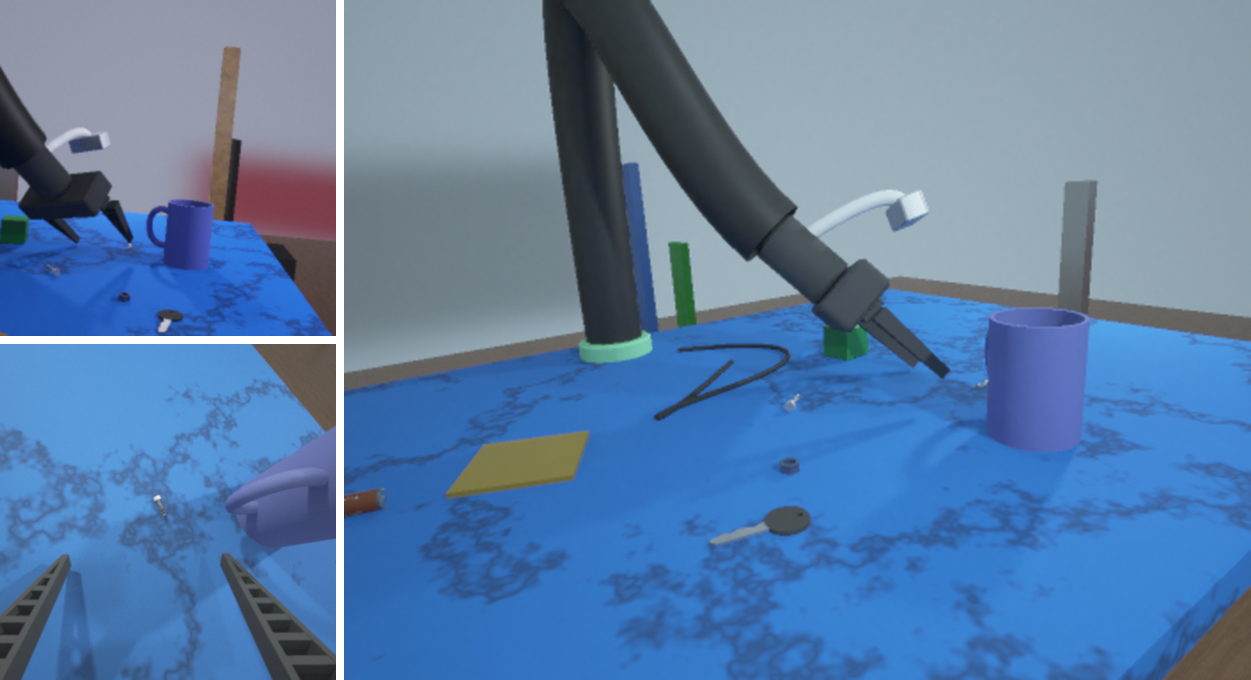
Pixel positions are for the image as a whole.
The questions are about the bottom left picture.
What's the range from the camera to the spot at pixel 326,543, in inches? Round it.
approx. 8 inches
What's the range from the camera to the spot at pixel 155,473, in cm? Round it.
approx. 17 centimeters
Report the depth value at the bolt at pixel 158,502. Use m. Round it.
approx. 0.16 meters
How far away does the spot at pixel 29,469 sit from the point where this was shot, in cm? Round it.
approx. 14 centimeters
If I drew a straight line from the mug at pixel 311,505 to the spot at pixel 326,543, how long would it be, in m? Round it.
approx. 0.11 meters
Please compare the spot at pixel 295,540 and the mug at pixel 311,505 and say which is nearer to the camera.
the mug at pixel 311,505
